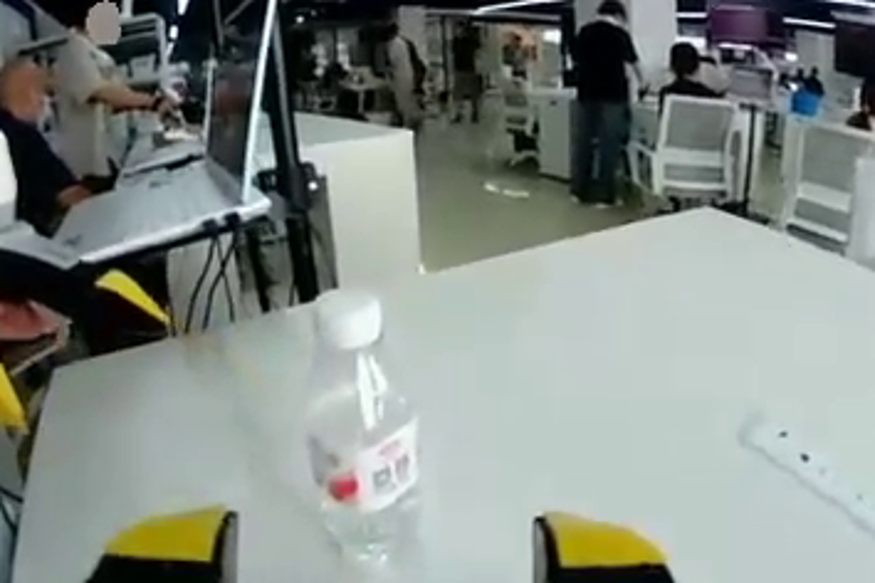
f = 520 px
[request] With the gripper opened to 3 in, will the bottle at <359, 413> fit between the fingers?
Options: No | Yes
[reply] Yes
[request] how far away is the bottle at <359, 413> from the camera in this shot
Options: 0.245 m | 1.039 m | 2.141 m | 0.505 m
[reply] 0.245 m
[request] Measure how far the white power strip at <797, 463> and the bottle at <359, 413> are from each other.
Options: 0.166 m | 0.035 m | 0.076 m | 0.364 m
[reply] 0.364 m
